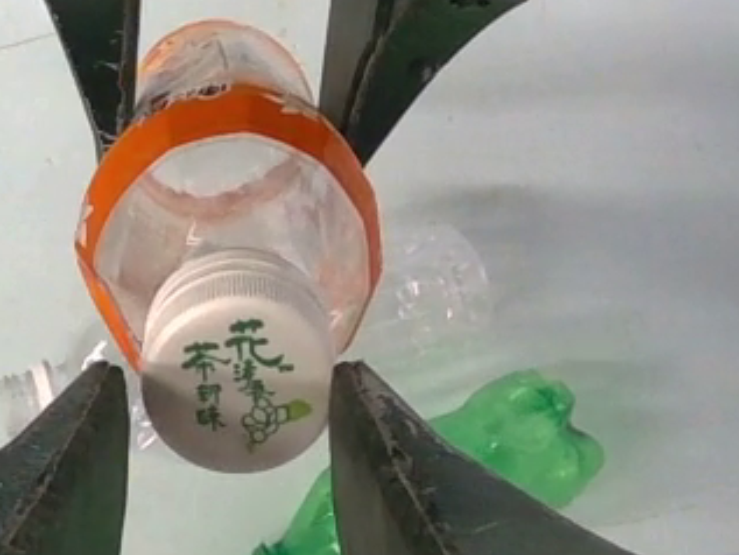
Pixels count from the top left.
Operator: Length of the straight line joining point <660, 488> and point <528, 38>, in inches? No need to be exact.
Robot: Approximately 9 in
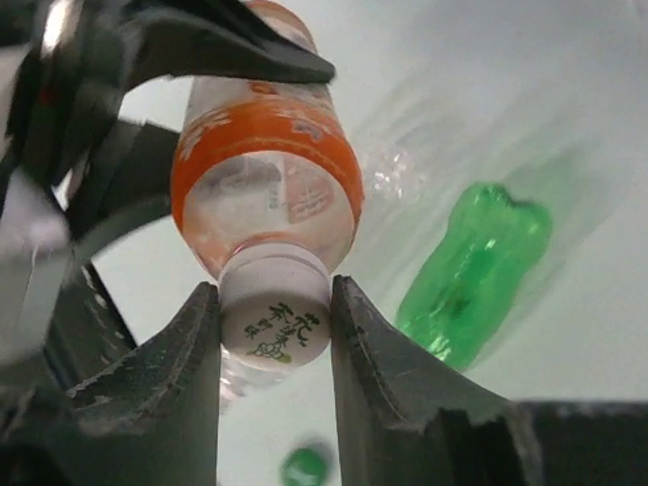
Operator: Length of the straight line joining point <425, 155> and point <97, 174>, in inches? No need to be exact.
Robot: Approximately 11 in
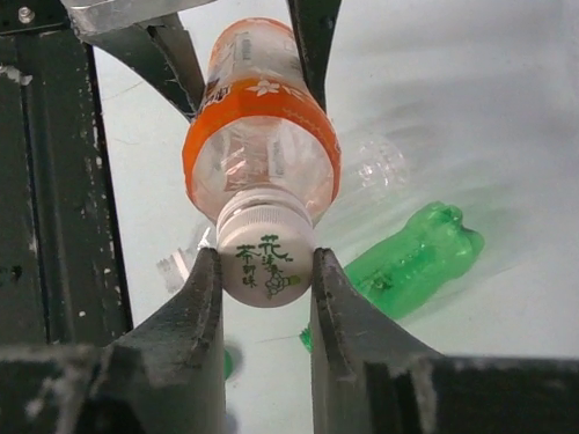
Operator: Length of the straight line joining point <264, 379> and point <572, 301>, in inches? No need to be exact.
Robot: Approximately 11 in
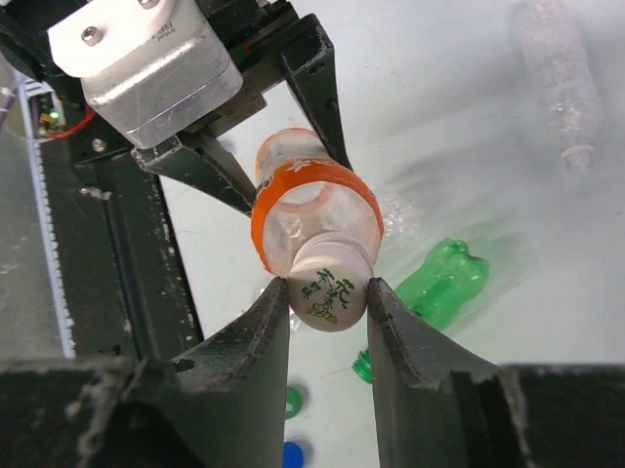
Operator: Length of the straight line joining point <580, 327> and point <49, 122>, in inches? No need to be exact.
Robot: Approximately 25 in
